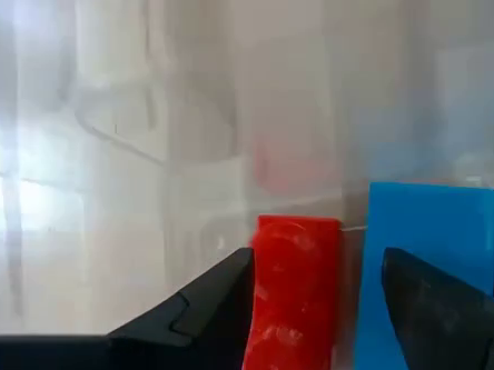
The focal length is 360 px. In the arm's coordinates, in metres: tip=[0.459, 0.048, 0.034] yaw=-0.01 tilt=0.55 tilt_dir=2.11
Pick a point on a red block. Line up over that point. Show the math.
Red block: at (290, 306)
Where the gripper would land: (336, 262)
Offset right in the picture ≈ -0.015 m
Offset up in the picture ≈ -0.014 m
Picture right, in the arm's axes = (cos(yaw), sin(yaw)) = (cos(-0.01), sin(-0.01)) = (1.000, -0.010)
Picture up, in the arm's axes = (-sin(yaw), cos(yaw)) = (0.010, 1.000)
Move = offset right * picture right + offset up * picture up = -0.015 * (1.000, -0.010) + (-0.014) * (0.010, 1.000) = (-0.015, -0.014) m
Goal = tip + move = (0.459, 0.048) + (-0.015, -0.014) = (0.444, 0.034) m
Distance to move = sqrt((-0.015)^2 + (-0.014)^2) = 0.021 m
Lined up to begin with (within 0.02 m)? 0.021 >= 0.02, so no
